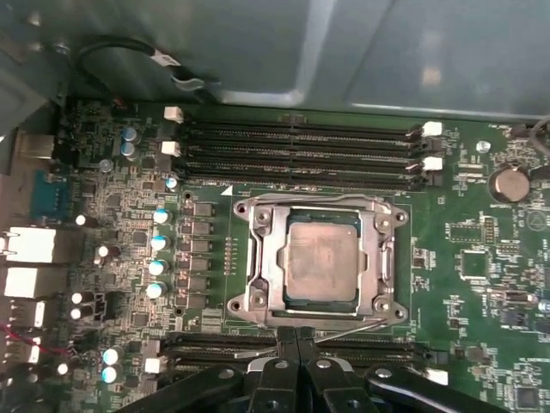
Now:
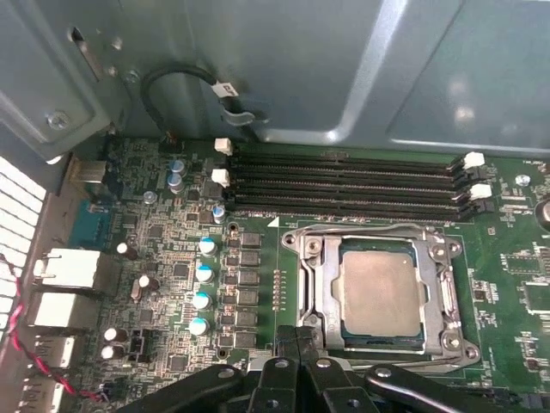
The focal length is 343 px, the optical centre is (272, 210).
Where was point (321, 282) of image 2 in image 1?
[268, 251]
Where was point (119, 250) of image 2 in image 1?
[78, 222]
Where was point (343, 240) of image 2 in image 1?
[292, 211]
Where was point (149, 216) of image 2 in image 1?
[107, 185]
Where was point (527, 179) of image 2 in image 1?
[487, 146]
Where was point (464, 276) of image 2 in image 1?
[406, 245]
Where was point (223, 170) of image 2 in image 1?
[173, 142]
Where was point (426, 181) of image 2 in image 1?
[383, 148]
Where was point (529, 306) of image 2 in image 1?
[463, 272]
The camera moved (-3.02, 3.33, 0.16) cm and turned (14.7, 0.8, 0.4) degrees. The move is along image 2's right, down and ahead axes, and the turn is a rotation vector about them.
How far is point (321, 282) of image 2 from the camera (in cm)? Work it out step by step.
Match in image 1: (268, 251)
Lens distortion: small
Without the rotation = (268, 251) rotated by (-14.7, -0.8, -0.4) degrees = (263, 345)
Parallax in y = 345 - 282 = 63 px
Pixels from centre = 345 - 210 = 135 px
Depth = (focal length × move down - pixels from centre × move ahead) / parallax = (343 × 3.33 - 135 × 0.16) / 63 = (1142.19 - 21.6) / 63 = 1120.59 / 63 = 17.8 cm
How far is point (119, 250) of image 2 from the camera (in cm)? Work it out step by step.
Match in image 1: (78, 222)
Lens distortion: small
Without the rotation = (78, 222) rotated by (-14.7, -0.8, -0.4) degrees = (63, 315)
Parallax in y = 315 - 250 = 65 px
Pixels from centre = 315 - 210 = 105 px
Depth = (focal length × move down - pixels from centre × move ahead) / parallax = (343 × 3.33 - 105 × 0.16) / 65 = (1142.19 - 16.8) / 65 = 1125.39 / 65 = 17.3 cm
